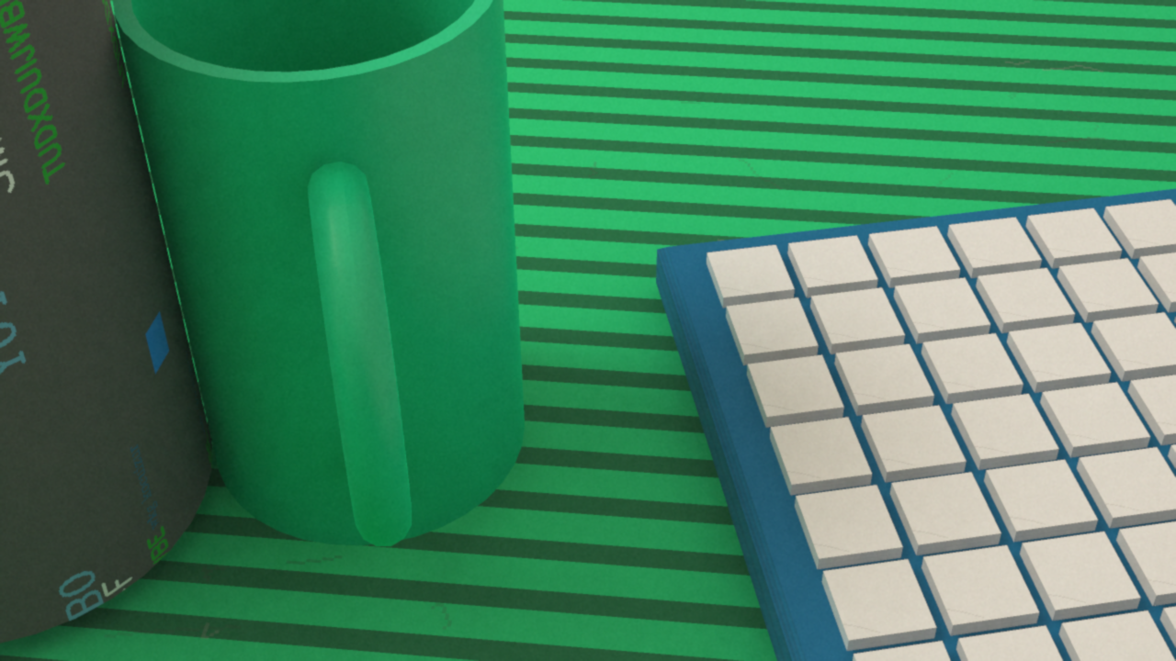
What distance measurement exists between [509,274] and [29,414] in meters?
0.091

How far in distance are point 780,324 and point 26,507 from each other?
0.514ft

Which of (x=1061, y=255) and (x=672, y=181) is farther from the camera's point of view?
(x=672, y=181)

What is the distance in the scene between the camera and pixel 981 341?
34.3 centimetres

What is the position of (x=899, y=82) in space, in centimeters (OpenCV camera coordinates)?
(8.6, -6.9, 45.0)

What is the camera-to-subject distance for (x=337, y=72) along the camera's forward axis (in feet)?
0.836

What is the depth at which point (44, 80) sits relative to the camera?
0.806ft

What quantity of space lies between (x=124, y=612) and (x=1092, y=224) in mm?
228

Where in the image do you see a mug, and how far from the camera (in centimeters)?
[260, 260], 27.8 centimeters

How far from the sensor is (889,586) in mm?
293

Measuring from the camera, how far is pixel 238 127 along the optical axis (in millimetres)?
260

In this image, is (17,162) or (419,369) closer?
(17,162)

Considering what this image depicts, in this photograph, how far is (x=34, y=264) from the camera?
0.846ft

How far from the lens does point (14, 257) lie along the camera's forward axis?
10.00 inches

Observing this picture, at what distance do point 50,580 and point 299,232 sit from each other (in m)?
0.082

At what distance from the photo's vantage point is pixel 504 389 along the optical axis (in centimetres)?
32.3

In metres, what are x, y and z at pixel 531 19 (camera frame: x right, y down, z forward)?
(-0.017, -0.092, 0.478)

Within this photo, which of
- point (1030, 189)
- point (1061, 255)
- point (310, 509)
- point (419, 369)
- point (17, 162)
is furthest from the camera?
point (1030, 189)
